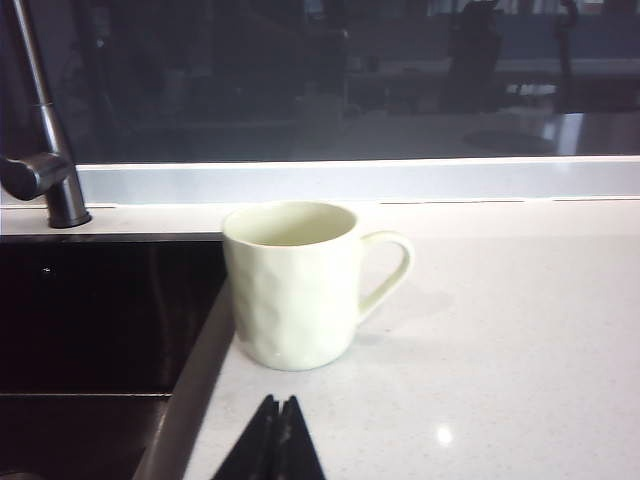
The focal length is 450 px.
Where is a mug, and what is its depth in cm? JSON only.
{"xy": [294, 254], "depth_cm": 25.5}
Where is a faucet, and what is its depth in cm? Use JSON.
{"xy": [47, 174], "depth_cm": 49.6}
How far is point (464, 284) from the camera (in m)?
0.400
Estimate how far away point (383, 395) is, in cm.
27.3
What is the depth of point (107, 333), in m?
0.517
